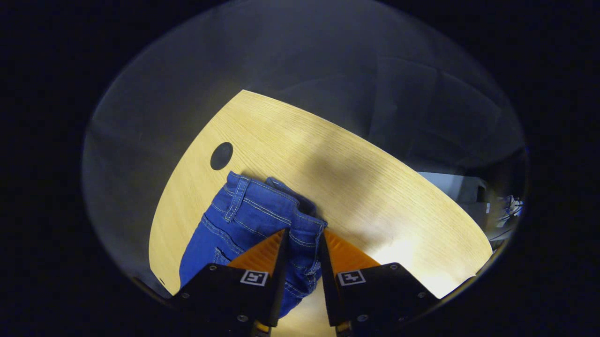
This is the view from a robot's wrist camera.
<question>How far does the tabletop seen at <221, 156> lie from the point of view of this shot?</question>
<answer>Around 8.5 inches</answer>
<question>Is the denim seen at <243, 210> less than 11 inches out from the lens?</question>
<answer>Yes</answer>
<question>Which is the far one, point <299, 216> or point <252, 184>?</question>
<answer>Point <252, 184></answer>
